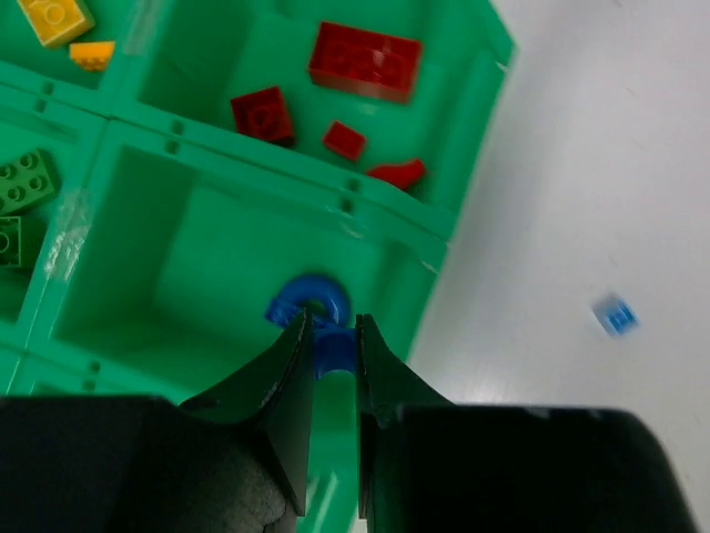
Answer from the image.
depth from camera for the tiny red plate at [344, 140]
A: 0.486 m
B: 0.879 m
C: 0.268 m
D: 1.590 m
C
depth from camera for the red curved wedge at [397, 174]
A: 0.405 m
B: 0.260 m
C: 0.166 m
B
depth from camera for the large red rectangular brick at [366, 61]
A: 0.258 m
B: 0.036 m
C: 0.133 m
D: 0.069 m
A
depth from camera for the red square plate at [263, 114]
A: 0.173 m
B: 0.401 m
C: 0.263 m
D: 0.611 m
C
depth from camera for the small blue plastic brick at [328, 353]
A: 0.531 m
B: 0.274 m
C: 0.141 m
C
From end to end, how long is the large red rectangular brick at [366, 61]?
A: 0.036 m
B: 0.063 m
B
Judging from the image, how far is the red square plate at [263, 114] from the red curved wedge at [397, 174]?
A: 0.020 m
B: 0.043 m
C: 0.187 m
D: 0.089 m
D
